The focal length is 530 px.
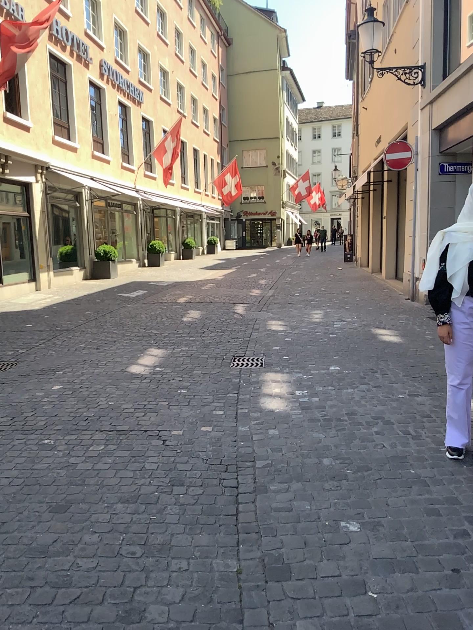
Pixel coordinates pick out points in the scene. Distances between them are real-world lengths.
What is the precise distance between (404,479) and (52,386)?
10.9 ft

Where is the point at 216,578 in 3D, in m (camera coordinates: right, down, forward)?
(-0.09, 1.09, 2.16)

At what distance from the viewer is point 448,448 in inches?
118

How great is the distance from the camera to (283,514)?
264 cm

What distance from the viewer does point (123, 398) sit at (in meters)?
4.55

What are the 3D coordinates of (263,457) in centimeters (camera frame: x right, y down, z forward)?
(17, 92, 333)

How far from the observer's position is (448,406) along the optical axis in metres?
3.00

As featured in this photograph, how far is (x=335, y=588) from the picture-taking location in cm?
208

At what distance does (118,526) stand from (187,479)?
582mm

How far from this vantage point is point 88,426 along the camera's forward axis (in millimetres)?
3887

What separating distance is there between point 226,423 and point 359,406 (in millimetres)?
1093

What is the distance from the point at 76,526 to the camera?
8.28 feet

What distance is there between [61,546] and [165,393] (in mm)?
2381

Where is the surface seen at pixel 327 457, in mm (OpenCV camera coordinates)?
(562, 903, 3279)

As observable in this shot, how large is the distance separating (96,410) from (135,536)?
1910 millimetres

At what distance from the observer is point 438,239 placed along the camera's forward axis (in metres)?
3.06

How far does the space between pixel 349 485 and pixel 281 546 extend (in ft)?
2.27

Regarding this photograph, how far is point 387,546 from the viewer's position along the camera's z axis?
2332 mm
